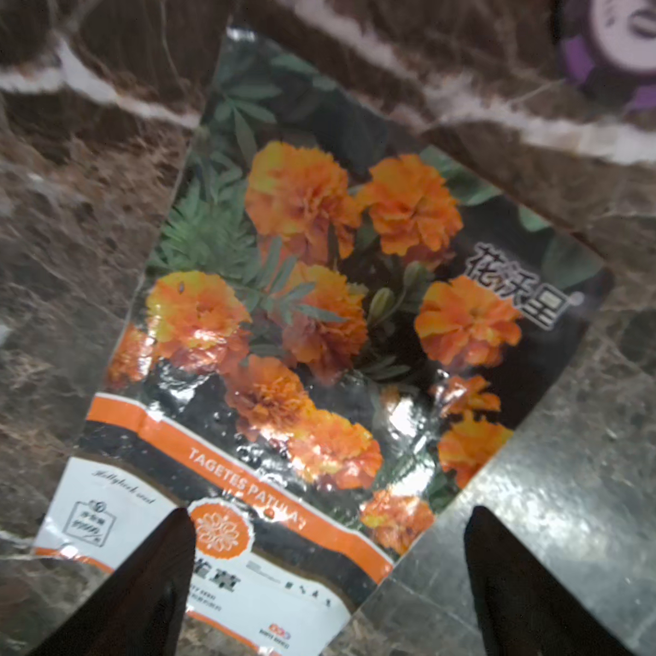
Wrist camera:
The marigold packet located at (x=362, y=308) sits 54 millimetres from the gripper's fingertips.
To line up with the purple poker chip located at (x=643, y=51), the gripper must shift right.
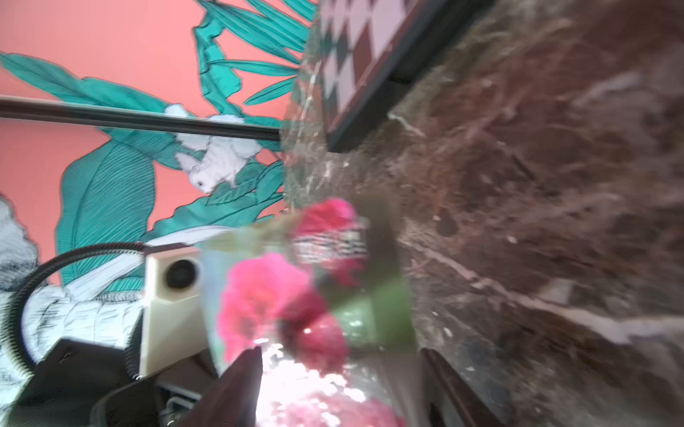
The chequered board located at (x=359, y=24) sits 197 millimetres from the gripper's fingertips.
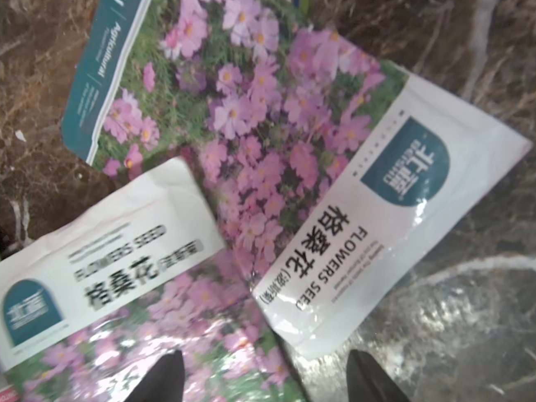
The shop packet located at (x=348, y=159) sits 78 millimetres from the gripper's fingertips.
